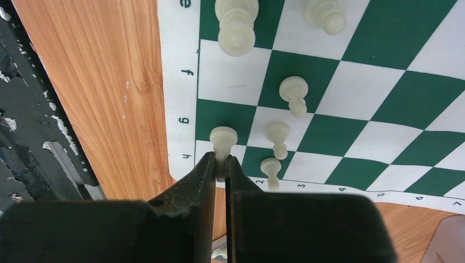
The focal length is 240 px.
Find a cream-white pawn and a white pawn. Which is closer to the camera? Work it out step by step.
Cream-white pawn: at (278, 131), depth: about 15.5 cm
White pawn: at (293, 87), depth: about 13.0 cm
Comparison: 13.0 < 15.5
Closer to the camera: white pawn
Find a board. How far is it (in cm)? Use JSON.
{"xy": [375, 142], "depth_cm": 16.5}
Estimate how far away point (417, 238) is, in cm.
27.7
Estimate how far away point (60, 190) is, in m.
0.229
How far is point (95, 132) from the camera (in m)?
0.170
